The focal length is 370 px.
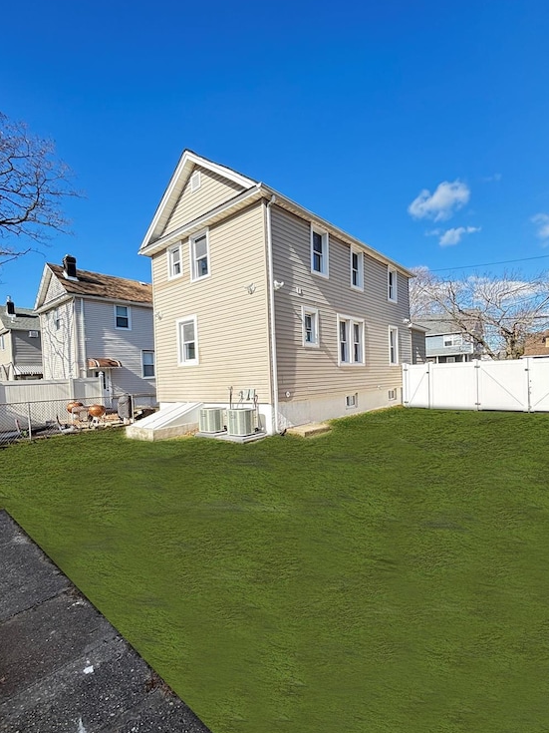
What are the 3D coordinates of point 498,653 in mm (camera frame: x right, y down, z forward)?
(1586, 2034, 2564)

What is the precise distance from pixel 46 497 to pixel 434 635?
5.75 meters

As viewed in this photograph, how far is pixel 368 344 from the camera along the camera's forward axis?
14.9 m

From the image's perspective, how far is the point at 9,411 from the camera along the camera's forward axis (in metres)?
13.8

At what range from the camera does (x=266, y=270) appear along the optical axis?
10336 millimetres

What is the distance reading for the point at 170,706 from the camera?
1.34 m

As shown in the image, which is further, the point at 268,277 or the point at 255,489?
the point at 268,277

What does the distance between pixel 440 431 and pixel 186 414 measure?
732 cm

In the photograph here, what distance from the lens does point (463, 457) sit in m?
7.60

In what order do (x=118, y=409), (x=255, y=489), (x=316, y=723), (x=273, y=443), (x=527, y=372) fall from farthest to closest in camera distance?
(x=118, y=409), (x=527, y=372), (x=273, y=443), (x=255, y=489), (x=316, y=723)

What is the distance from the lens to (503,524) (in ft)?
15.0

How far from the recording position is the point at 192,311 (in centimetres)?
1253

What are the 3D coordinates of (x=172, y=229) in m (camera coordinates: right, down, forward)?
(-3.66, -4.87, 13.58)

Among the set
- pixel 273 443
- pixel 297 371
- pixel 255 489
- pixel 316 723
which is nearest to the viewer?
pixel 316 723

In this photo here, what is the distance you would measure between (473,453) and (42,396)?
52.7ft

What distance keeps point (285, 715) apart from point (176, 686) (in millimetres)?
685

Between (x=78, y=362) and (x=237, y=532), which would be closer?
(x=237, y=532)

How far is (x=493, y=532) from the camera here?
439 centimetres

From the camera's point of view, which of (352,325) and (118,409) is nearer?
(352,325)

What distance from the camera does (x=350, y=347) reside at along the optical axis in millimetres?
13618

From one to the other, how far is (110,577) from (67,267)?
2081 centimetres

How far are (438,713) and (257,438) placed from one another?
7806mm

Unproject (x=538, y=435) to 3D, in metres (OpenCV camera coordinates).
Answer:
(6.52, 1.72, 9.31)
